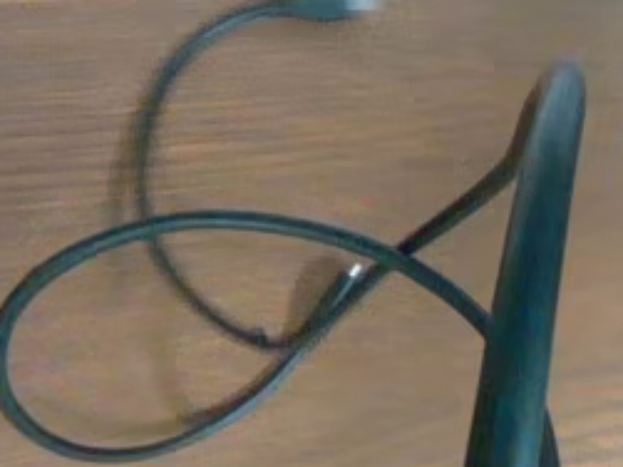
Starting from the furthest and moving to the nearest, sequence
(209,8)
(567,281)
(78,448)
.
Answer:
(209,8)
(567,281)
(78,448)

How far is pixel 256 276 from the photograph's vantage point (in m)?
0.386

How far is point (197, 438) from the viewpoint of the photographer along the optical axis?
1.184 feet

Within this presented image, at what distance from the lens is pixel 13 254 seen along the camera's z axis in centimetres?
38.4

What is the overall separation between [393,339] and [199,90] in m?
0.153

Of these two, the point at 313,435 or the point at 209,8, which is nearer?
the point at 313,435

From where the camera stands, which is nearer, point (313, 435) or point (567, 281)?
point (313, 435)

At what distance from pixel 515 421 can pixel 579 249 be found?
0.351 meters

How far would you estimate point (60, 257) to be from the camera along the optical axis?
0.382 metres

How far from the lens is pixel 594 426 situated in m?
0.372

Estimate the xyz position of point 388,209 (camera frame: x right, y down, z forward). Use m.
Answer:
(0.039, -0.012, 0.400)

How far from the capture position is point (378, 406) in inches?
14.57

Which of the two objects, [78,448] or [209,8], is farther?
[209,8]

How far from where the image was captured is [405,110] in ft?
1.370

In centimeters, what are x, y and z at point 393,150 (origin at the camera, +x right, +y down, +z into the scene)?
(4.3, -4.2, 41.0)

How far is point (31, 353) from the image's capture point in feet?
1.216

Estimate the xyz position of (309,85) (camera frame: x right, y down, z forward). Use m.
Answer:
(0.001, -0.074, 0.419)

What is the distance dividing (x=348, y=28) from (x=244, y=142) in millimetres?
85

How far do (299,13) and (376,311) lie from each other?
16.1 cm

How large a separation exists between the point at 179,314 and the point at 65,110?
0.110 meters

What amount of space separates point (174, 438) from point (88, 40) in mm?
193

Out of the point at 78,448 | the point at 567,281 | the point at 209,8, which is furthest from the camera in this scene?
the point at 209,8

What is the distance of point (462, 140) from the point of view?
0.415 meters
